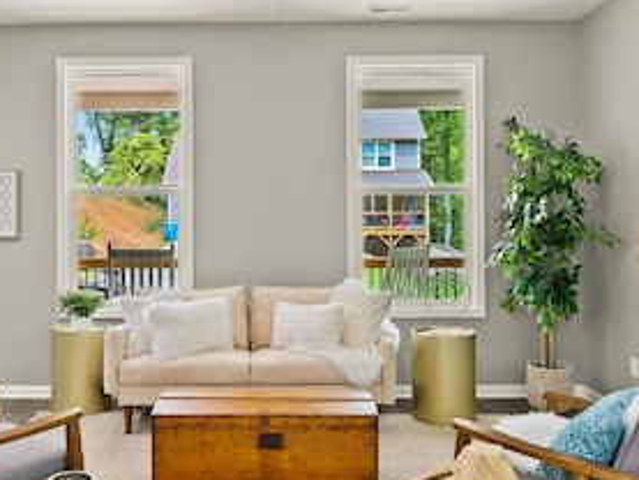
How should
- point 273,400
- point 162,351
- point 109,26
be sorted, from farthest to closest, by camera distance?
point 109,26 > point 162,351 > point 273,400

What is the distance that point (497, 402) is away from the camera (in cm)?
540

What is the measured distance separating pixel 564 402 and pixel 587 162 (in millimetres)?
2371

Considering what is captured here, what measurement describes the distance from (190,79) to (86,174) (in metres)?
1.06

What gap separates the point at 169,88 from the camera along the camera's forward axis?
216 inches

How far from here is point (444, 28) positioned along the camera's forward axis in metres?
5.55

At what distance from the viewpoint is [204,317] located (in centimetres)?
469

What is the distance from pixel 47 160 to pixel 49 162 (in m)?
0.03

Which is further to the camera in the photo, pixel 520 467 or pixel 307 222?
pixel 307 222

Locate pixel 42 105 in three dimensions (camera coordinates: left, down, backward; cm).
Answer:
(208, -101, -537)

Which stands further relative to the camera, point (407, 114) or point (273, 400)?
point (407, 114)

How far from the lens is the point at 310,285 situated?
5.50m

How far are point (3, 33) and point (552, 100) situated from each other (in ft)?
13.6

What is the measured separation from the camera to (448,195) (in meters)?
5.66

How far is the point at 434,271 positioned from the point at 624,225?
4.42 ft

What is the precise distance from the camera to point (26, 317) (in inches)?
212

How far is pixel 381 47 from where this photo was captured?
5.52 metres

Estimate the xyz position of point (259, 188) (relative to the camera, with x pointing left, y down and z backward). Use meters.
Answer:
(0.46, -0.39, -5.46)

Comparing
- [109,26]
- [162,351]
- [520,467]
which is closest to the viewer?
[520,467]

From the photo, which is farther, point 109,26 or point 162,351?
point 109,26

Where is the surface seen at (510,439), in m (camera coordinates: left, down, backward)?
(-0.61, 0.64, -2.42)

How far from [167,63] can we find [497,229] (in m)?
2.75

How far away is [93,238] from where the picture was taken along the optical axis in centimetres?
552
